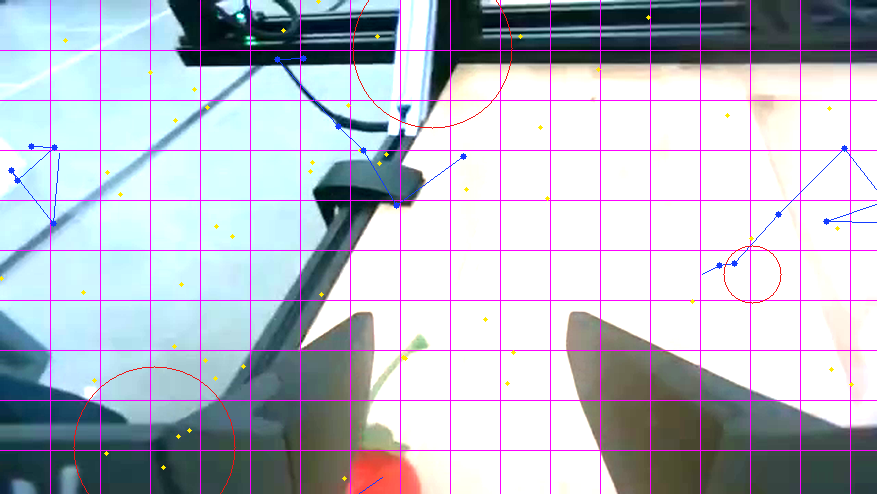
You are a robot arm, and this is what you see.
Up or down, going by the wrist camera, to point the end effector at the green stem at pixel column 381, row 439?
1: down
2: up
1: down
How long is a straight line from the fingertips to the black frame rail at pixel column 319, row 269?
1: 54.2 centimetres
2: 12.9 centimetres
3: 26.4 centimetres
2: 12.9 centimetres
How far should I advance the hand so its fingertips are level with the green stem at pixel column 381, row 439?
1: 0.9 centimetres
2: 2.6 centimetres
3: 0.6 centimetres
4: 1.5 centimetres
2: 2.6 centimetres
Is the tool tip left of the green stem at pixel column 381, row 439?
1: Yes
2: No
2: No
